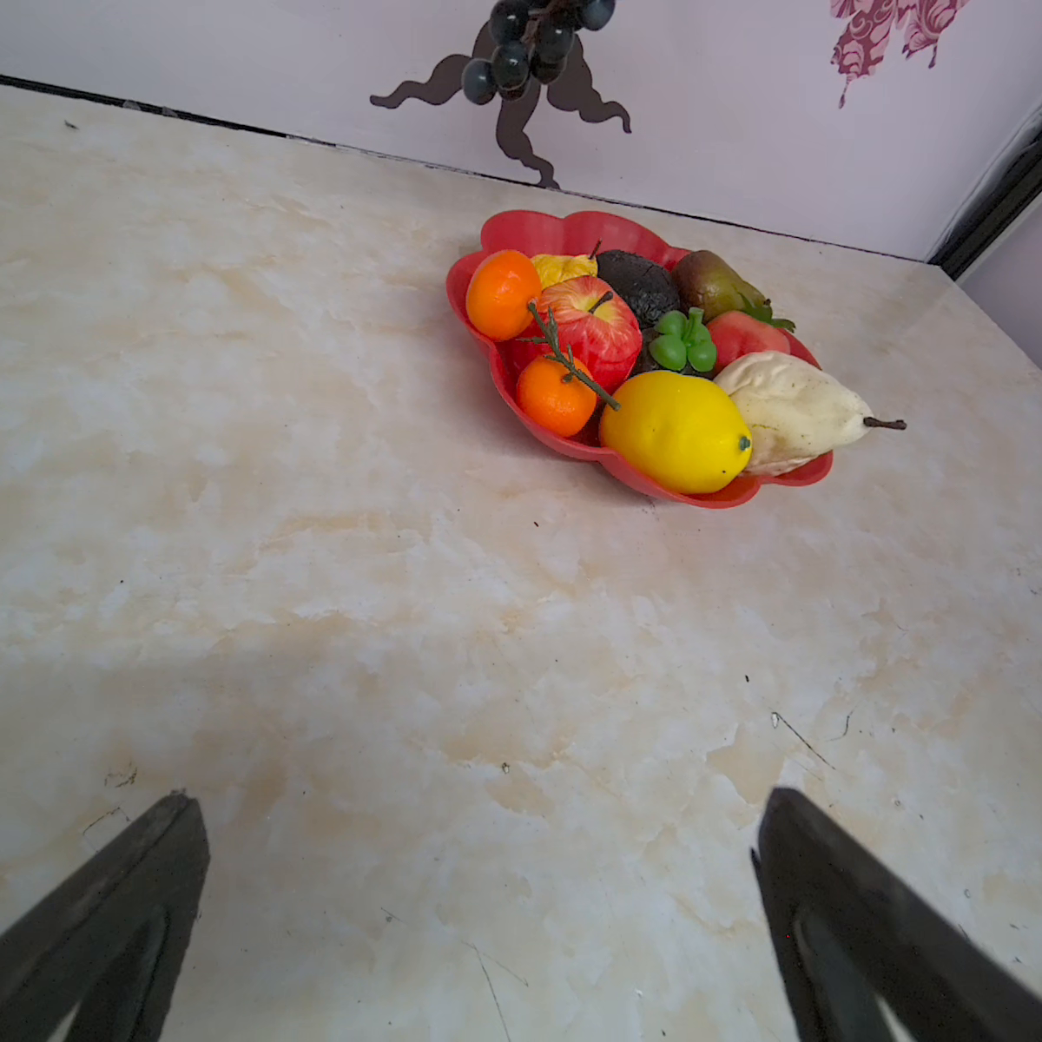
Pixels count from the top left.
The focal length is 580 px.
The physical width of the yellow lemon @ (676, 428) comes out to 7 cm.
From where the picture was taken, the yellow lemon @ (676, 428) is about 29 cm away.
In camera coordinates, the orange @ (503, 287) has a depth of 30 cm.
The straight-line distance between the orange @ (503, 287) and the yellow lemon @ (676, 428) is 11 cm.
